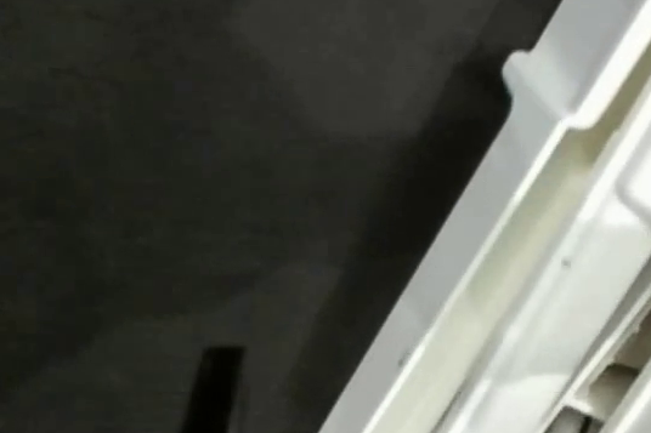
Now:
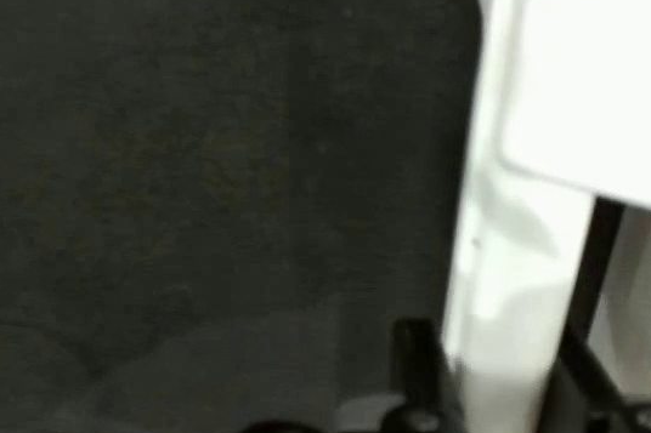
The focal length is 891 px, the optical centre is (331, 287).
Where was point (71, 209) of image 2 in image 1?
out of view
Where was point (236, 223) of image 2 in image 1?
[34, 371]
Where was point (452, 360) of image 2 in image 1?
moved
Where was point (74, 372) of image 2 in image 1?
out of view
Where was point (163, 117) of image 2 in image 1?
out of view
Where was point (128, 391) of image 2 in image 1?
out of view
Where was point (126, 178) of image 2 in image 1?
out of view
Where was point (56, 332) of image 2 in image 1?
out of view
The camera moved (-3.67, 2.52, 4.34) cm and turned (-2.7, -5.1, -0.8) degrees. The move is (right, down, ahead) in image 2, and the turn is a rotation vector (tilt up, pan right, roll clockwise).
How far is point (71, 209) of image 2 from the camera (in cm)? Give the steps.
In image 1: out of view, so can't triangulate
Depth by eye ≈ 20.2 cm
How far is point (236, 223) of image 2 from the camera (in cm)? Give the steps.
In image 1: (34, 371)
Lens distortion: small
Without the rotation = (34, 371) rotated by (2.7, 5.1, 0.8) degrees = (120, 324)
Parallax in x = 120 − 236 = -116 px
Pixels from centre = 120 − 331 = -211 px
Depth = (focal length × move right − pixels from centre × move ahead) ÷ parallax = (891 × (-3.67) − (-211) × 4.34) ÷ (-116) = (-3269.97 − (-915.74)) ÷ (-116) = -2354.23 ÷ (-116) = 20.3 cm
